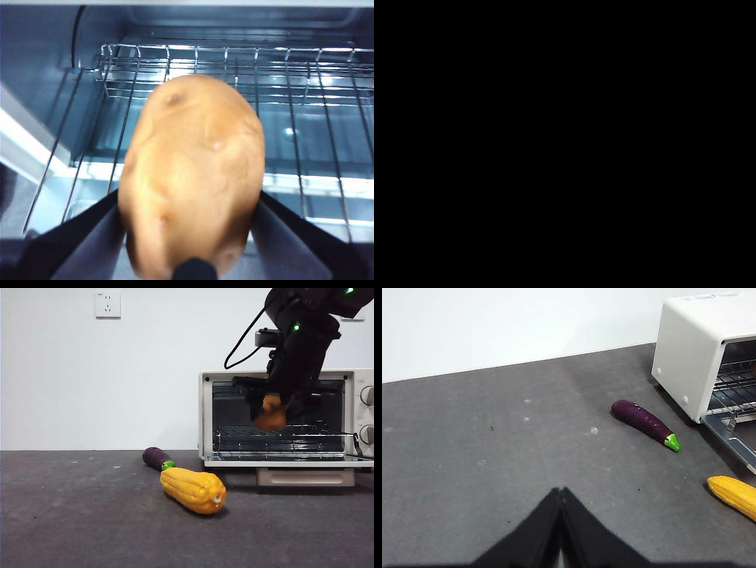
**Question:** Work out which of the table located at <464, 475> and pixel <579, 330> is closer to the camera. Reply in plain English.
**Answer:** the table located at <464, 475>

**Question:** Please report the distance between the lens and pixel <567, 356>. [cm] Reply in plain English.
**Answer:** Roughly 94.5 centimetres.

**Question:** nearer the camera? pixel <573, 487> or pixel <743, 403>
Reply in plain English.
**Answer:** pixel <573, 487>

**Question:** How much distance separates the camera from the oven located at <703, 341> in cm? Reply in plain English.
**Answer:** The camera is 58.8 centimetres from the oven located at <703, 341>.

**Question:** For this image, is the camera closer to pixel <386, 452> or not, when compared with pixel <754, 513>? (Y/N)
**Answer:** N

**Question:** I'd like the distance from the camera to pixel <726, 333>. [cm] Reply in plain English.
**Answer:** Looks like 55.2 centimetres.

